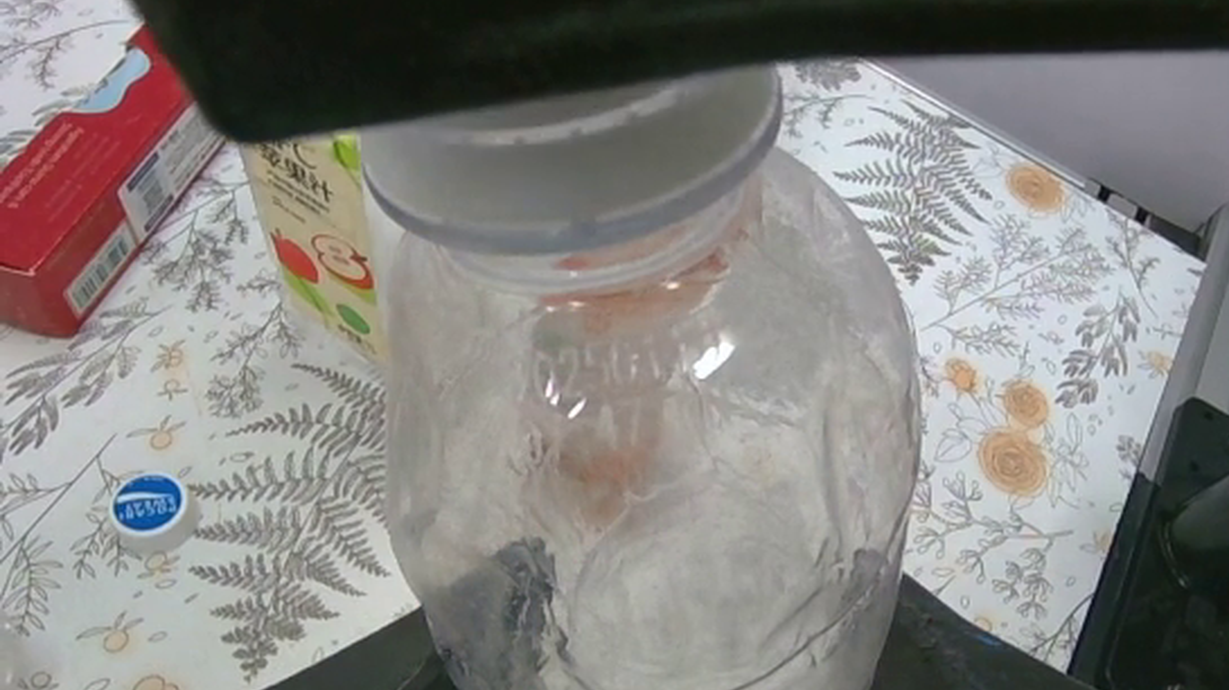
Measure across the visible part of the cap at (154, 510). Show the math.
Real size ≈ 3.2 cm
Edge pixels: (154, 474), (154, 551)
Apparent size = 551 - 474 = 77 px
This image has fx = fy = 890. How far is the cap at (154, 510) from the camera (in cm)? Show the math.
Depth = focal length * real size / apparent size = 890 * 3.2 / 77 = 37.0 cm
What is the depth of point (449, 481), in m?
0.080
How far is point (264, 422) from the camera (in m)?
0.391
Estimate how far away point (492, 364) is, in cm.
7.4
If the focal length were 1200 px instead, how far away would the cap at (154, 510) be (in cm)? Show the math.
Depth = focal length * real size / apparent size = 1200 * 3.2 / 77 = 49.9 cm
